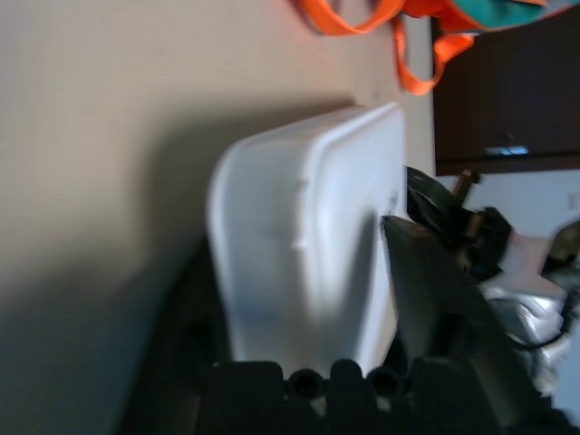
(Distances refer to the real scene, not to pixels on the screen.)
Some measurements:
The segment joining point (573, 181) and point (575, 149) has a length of 0.2 m.
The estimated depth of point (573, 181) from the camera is 1.9 m.
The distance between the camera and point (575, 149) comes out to 1.9 m.
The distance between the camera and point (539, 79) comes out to 1.8 m.
